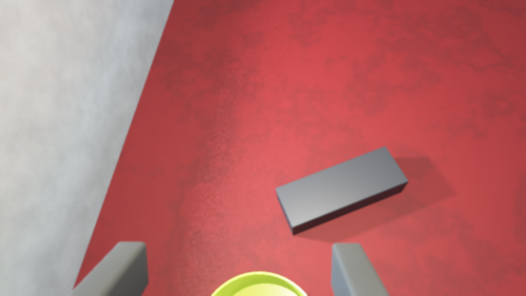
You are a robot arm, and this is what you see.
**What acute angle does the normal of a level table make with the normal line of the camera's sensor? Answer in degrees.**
About 31°

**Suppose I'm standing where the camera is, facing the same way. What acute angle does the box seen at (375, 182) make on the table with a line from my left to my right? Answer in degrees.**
About 20°

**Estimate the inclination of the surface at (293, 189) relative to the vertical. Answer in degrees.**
About 90°

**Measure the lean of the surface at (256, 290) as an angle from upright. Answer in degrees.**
About 90°

